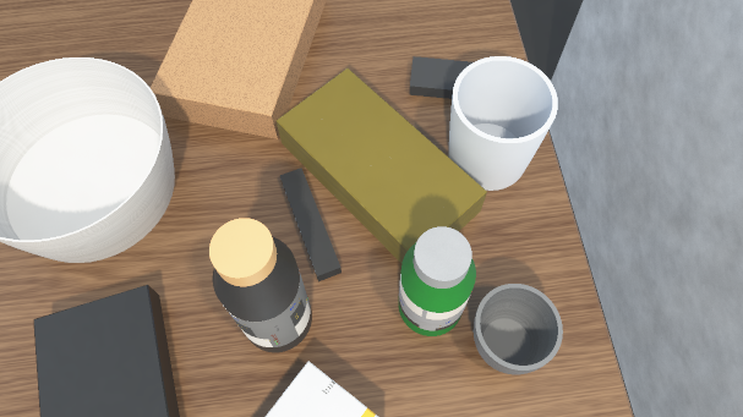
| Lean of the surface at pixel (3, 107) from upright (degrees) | 7 |
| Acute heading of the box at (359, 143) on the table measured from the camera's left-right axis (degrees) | 47 |
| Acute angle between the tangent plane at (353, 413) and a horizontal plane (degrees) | 0 |
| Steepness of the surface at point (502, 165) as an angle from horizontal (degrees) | 86 |
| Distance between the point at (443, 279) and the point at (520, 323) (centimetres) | 11 |
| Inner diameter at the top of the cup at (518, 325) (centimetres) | 4 |
